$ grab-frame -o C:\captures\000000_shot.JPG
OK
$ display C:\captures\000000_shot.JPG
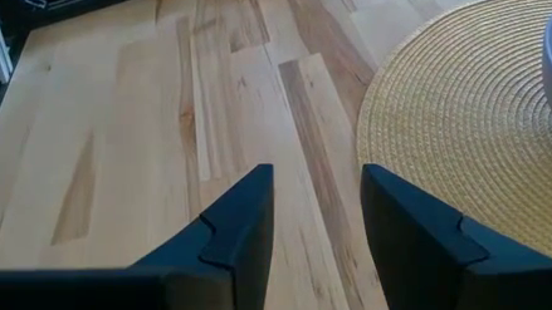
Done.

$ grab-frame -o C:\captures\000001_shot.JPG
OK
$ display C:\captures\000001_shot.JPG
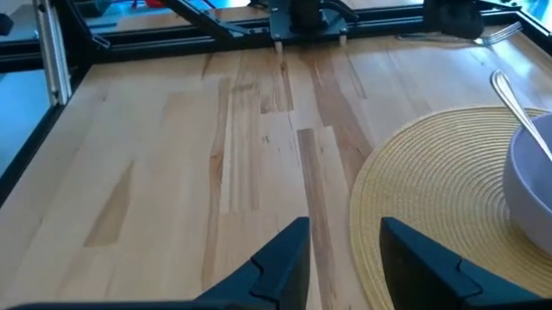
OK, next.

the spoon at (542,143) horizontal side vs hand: right
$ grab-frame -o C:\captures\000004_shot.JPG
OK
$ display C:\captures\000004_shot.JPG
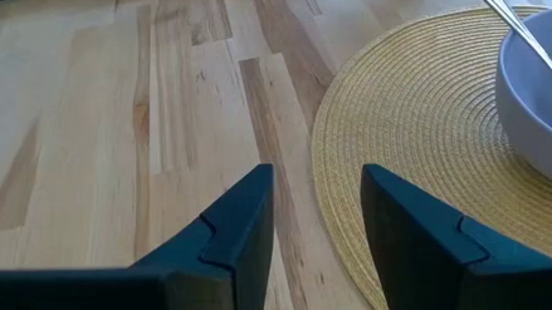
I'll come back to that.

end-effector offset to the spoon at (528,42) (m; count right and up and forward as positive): (0.154, 0.003, 0.178)
